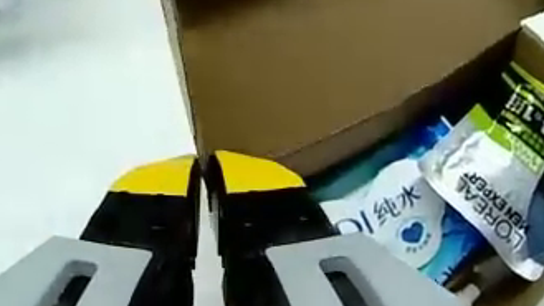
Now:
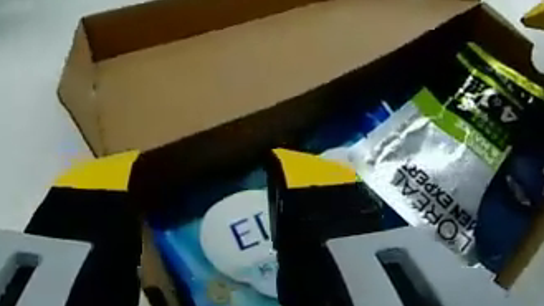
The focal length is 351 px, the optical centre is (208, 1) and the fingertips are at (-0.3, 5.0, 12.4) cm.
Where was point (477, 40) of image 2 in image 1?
[518, 60]
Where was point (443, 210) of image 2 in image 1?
[499, 212]
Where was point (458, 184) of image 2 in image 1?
[510, 189]
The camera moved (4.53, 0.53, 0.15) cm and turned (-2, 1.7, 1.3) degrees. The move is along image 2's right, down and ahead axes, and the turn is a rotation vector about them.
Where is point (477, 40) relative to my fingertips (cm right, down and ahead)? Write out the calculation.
In image 1: (518, 60)
Lens distortion: too large to triangulate
Depth by eye ~ 22.5 cm
Right of the camera ~ 22.2 cm
Down from the camera ~ 3.2 cm
Offset = (right, down, depth) - fingertips = (22.2, 3.2, 22.5) - (-0.3, 5.0, 12.4) = (22.5, -1.8, 10.1) cm
Between the fingers? no
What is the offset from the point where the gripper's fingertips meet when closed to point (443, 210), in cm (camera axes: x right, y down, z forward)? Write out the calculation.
In image 1: (499, 212)
Lens distortion: too large to triangulate
Depth by eye ~ 12.5 cm
Right of the camera ~ 12.1 cm
Down from the camera ~ 10.8 cm
Offset = (right, down, depth) - fingertips = (12.1, 10.8, 12.5) - (-0.3, 5.0, 12.4) = (12.4, 5.8, 0.1) cm
Between the fingers? no
